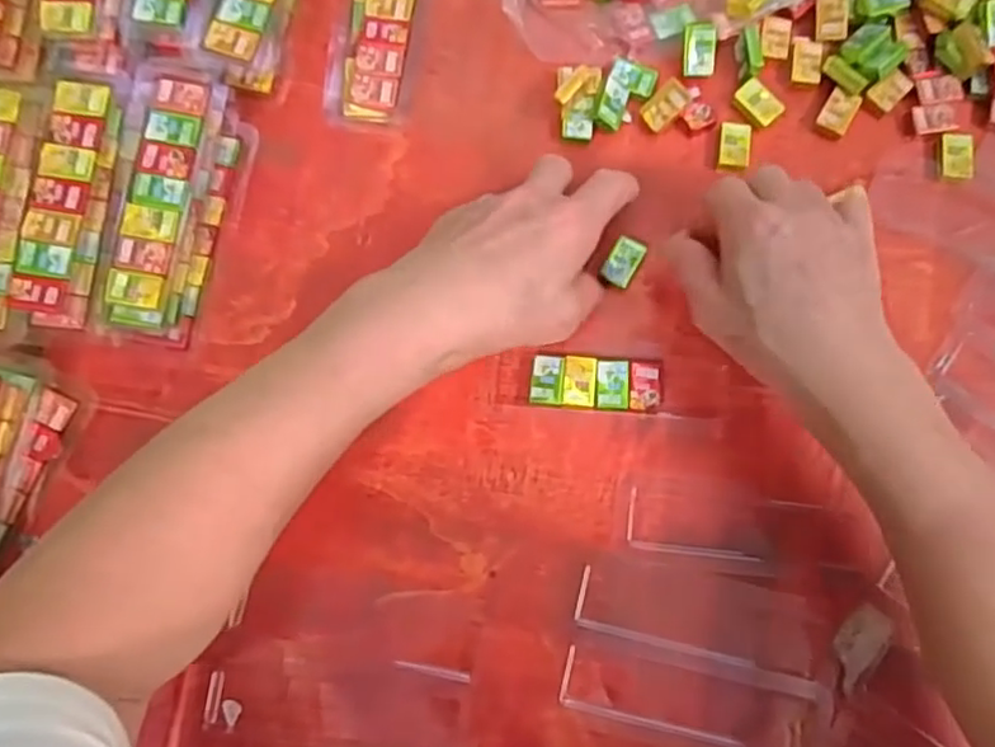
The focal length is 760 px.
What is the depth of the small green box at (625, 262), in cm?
40.9
